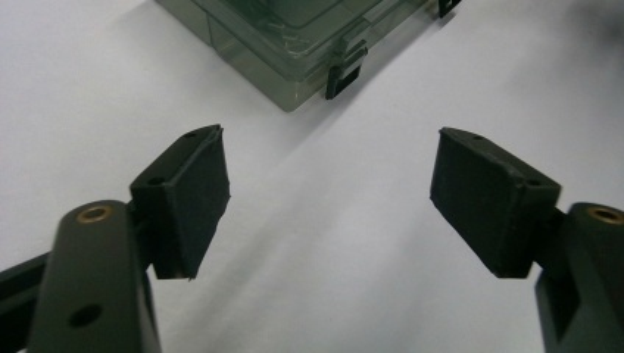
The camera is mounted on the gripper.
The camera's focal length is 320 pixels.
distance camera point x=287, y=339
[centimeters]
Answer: Estimated at 13.7 cm.
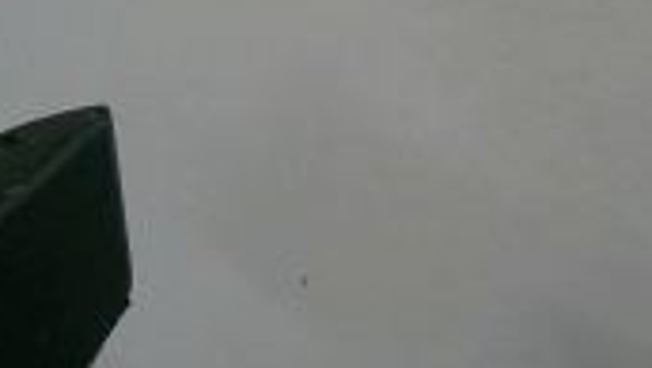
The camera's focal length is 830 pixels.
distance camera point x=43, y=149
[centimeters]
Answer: Estimated at 8.4 cm.
